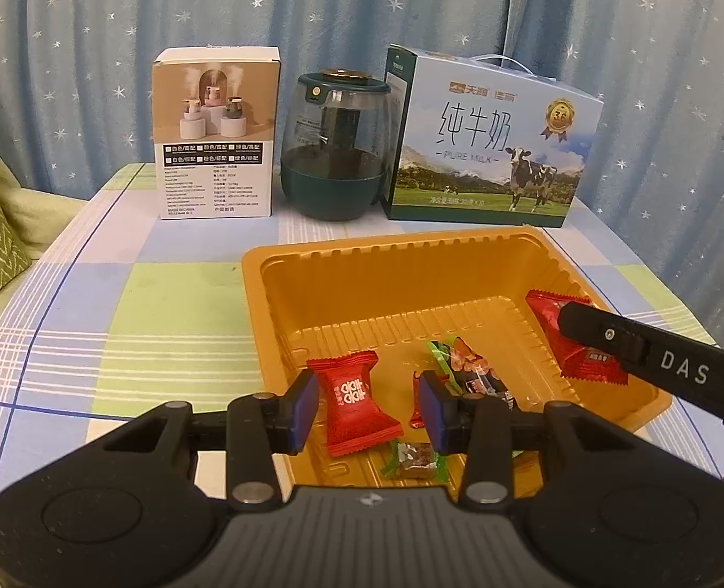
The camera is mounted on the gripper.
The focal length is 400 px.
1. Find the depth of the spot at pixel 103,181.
33.3 inches
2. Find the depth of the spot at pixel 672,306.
16.4 inches
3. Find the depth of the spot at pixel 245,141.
15.2 inches
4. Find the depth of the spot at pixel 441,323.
13.3 inches
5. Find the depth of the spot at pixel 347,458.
9.3 inches
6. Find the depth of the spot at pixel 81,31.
23.8 inches
